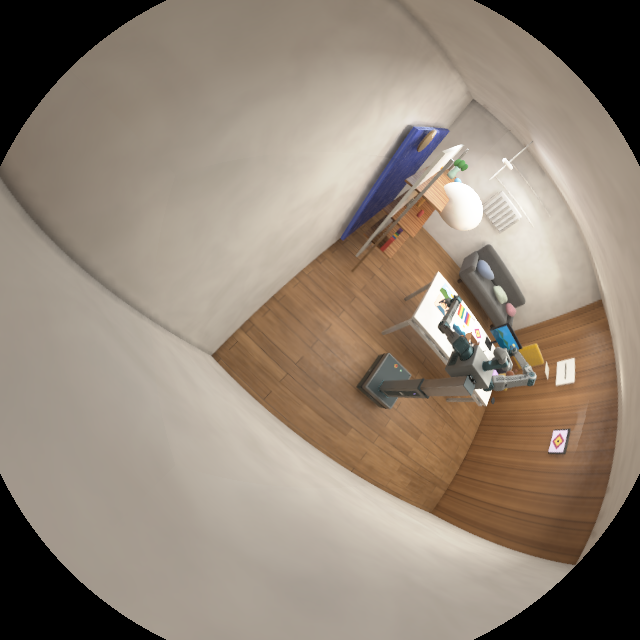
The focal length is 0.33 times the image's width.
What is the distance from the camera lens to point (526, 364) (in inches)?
45.97

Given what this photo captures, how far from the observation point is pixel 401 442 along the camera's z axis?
2373 millimetres

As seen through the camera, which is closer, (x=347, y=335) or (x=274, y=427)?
(x=274, y=427)

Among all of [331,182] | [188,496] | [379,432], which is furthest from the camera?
[379,432]

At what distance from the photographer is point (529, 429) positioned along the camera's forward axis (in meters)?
1.83

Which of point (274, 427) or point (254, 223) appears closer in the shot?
point (254, 223)

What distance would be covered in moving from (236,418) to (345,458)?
1.96 meters

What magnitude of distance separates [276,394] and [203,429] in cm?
184.3

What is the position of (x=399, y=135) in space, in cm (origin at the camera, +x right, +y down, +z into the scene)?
(66.3, -153.9, 122.6)

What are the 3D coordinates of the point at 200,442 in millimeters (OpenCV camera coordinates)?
(-237, 243, 329)

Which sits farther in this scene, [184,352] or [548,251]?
[548,251]

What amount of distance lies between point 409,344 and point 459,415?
1616mm

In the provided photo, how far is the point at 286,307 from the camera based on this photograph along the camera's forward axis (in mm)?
2447

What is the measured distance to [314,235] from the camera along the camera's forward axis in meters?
1.91

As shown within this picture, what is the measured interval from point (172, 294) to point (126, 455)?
2.767 feet

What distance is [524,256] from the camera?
2.46m

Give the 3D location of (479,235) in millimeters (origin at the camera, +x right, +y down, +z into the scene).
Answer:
(2922, -1548, 2941)

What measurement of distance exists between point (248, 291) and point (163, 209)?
1.21 m

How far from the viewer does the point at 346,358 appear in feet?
8.15

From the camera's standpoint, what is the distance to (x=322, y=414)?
222.2 centimetres

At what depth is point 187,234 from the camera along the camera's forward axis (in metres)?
0.62

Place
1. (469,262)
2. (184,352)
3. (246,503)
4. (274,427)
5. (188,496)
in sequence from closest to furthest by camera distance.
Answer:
1. (188,496)
2. (246,503)
3. (184,352)
4. (274,427)
5. (469,262)

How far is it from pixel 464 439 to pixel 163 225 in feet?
14.29
